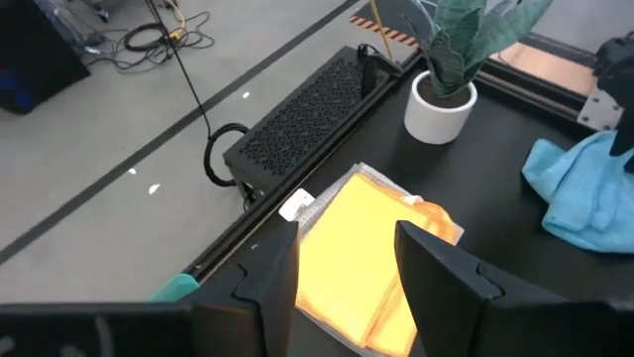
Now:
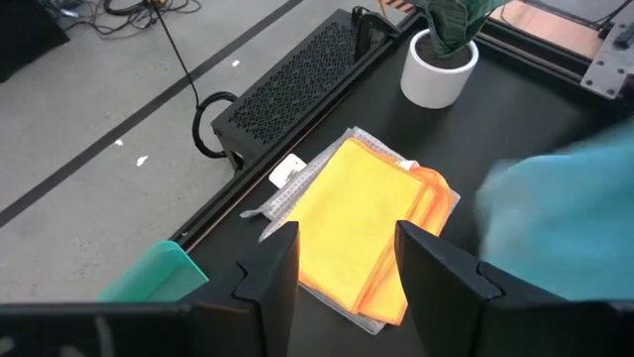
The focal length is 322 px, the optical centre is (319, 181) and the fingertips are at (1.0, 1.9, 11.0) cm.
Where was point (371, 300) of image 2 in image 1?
[379, 334]
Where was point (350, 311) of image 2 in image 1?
[357, 345]
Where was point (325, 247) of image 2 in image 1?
[332, 280]
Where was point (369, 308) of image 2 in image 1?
[377, 342]
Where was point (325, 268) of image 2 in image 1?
[332, 300]
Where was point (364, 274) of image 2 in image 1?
[371, 307]
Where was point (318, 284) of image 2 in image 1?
[326, 316]
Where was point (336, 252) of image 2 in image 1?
[343, 285]
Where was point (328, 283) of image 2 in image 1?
[335, 315]
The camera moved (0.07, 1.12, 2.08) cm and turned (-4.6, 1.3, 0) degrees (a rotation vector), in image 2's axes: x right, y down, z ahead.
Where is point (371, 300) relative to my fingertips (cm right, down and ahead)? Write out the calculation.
Same point in image 1: (379, 334)
Lens distortion: small
Without the rotation = (379, 334) rotated by (4.6, -1.3, 0) degrees = (370, 303)
Parallax in y = 303 - 300 = 3 px, too small to triangulate
Depth by eye ≈ 33.9 cm
Right of the camera ≈ 5.6 cm
Down from the camera ≈ 12.7 cm
Offset = (right, down, depth) - fingertips = (5.6, 12.7, 33.9) - (1.0, 1.9, 11.0) = (4.6, 10.8, 22.9) cm
Between the fingers? no
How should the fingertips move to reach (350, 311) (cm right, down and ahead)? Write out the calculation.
Same point in image 1: (357, 345)
Lens distortion: small
Without the rotation = (357, 345) rotated by (4.6, -1.3, 0) degrees = (348, 313)
Parallax in x = 348 - 350 = -2 px, too small to triangulate
Depth by eye ≈ 31.7 cm
Right of the camera = (x - centre x) · depth / focal length = (350 - 319) · 31.7 / 322 = 3.1 cm
Down from the camera = (y - centre y) · depth / focal length = (311 - 181) · 31.7 / 322 = 12.8 cm
Offset = (right, down, depth) - fingertips = (3.1, 12.8, 31.7) - (1.0, 1.9, 11.0) = (2.1, 10.9, 20.7) cm
Between the fingers? no
